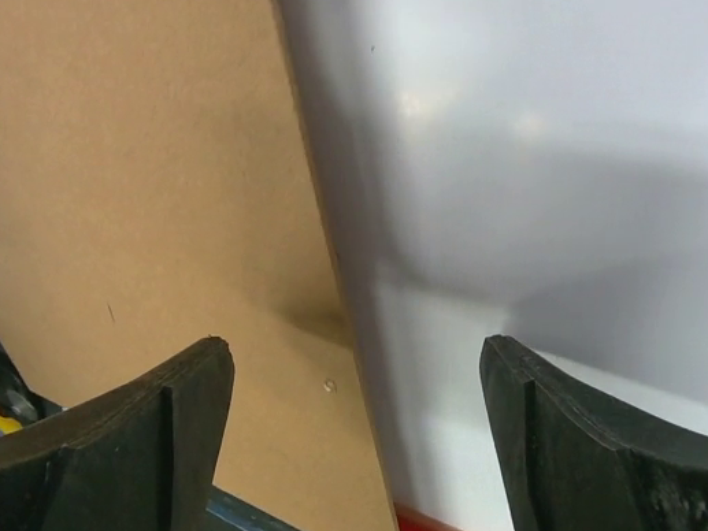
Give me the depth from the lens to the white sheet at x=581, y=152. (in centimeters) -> 12.2 centimeters
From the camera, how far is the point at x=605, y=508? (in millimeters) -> 70 millimeters
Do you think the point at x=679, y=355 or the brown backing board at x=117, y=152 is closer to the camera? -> The point at x=679, y=355
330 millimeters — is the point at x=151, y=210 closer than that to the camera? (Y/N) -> Y
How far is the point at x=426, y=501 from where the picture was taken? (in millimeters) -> 224 millimeters
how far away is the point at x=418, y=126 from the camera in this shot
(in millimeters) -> 140 millimeters
